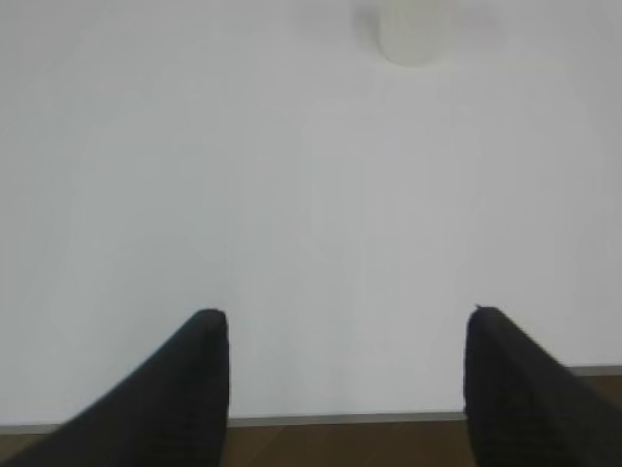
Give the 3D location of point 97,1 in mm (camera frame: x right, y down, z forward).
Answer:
(-189, -206, 539)

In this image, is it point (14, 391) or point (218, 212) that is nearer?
point (14, 391)

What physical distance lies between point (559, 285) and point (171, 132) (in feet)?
0.967

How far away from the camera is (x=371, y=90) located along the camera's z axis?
485 mm

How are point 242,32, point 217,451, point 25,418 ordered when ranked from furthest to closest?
point 242,32, point 25,418, point 217,451

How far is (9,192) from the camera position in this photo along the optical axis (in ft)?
1.397

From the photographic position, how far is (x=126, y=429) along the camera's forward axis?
8.1 cm

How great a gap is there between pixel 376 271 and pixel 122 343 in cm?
16.0

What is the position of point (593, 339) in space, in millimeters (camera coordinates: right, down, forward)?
(172, 64, 369)

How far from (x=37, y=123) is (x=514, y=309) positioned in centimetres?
36.5

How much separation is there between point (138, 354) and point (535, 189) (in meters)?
0.289

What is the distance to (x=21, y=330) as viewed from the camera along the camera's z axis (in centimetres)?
37.2

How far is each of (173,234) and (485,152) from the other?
0.773 ft

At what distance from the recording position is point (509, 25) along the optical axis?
530mm

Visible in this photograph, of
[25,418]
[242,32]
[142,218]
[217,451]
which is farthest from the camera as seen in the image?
[242,32]

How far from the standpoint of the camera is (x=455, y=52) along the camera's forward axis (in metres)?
0.510

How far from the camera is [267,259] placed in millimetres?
398

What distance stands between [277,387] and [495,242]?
17.3cm

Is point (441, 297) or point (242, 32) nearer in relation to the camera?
point (441, 297)

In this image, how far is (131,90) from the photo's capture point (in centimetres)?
48.1

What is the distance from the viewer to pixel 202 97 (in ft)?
1.569

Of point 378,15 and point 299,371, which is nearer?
point 299,371

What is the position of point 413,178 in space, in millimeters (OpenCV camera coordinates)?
(74, -40, 436)
